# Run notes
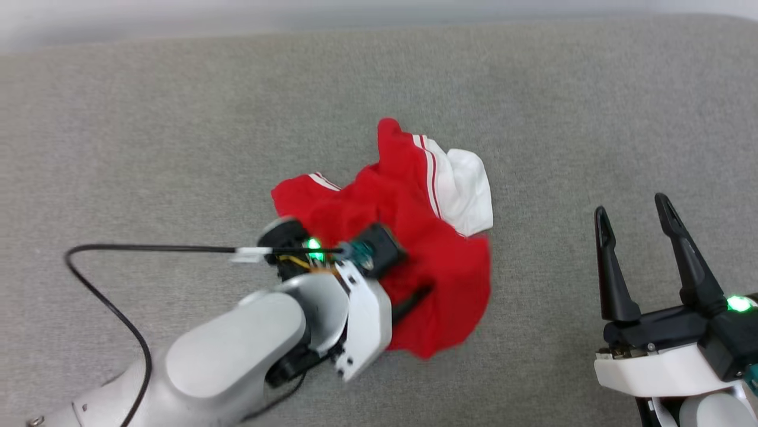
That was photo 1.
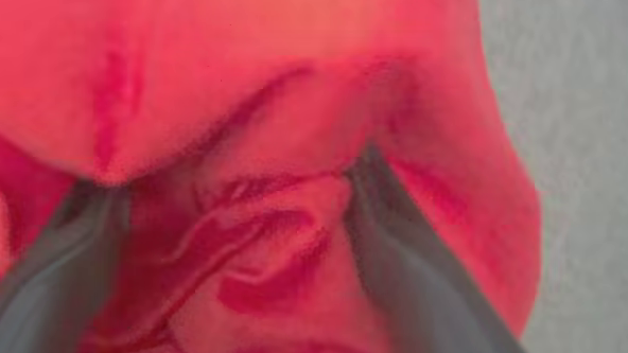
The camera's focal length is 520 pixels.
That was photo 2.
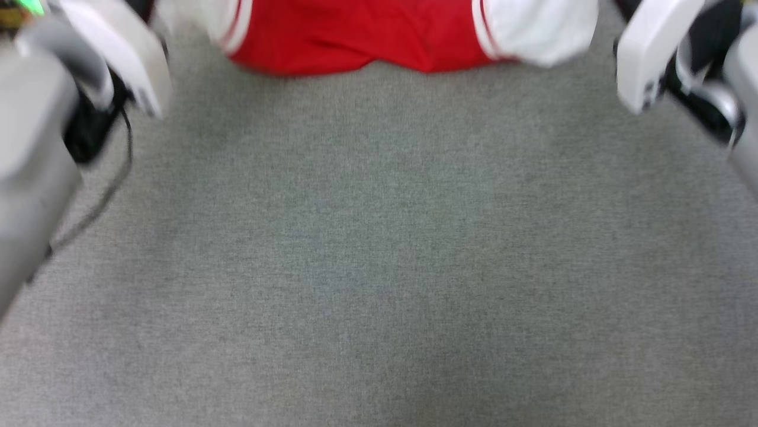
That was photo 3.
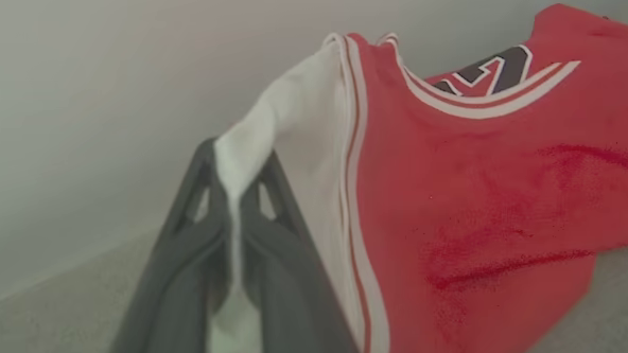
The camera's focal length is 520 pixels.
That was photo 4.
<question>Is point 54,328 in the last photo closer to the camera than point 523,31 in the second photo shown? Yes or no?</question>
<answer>No.</answer>
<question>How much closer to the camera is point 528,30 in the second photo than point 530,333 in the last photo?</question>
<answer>1.9in.</answer>
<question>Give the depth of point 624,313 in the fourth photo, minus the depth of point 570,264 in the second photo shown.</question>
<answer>2.7in.</answer>
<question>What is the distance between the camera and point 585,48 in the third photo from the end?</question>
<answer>Approximately 7.9in.</answer>
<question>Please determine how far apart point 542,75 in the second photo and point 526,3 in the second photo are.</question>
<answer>Approximately 1.2in.</answer>
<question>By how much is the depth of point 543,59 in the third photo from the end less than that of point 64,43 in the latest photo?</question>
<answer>5.9in.</answer>
